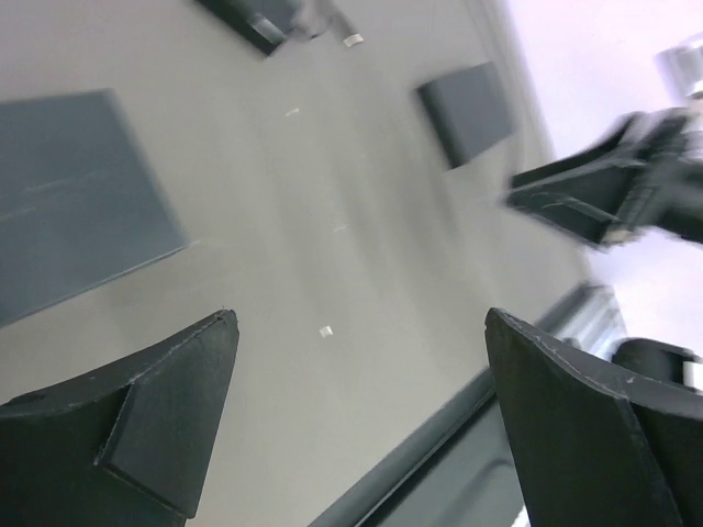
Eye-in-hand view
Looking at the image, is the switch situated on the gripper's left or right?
Left
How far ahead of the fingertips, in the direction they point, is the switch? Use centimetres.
8.4 centimeters
